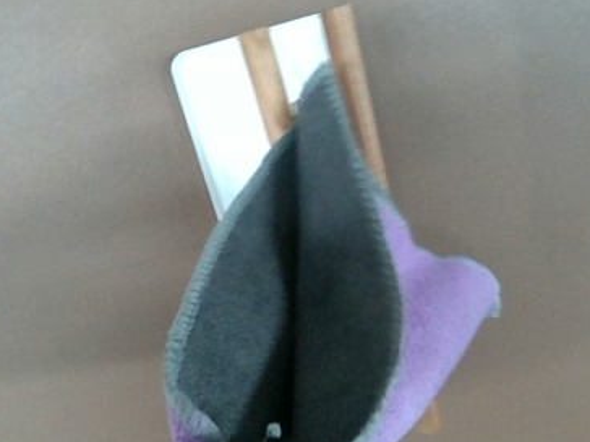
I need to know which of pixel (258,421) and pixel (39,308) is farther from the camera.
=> pixel (39,308)
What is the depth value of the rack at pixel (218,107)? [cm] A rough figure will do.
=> 39
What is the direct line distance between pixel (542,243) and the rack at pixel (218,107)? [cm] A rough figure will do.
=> 26
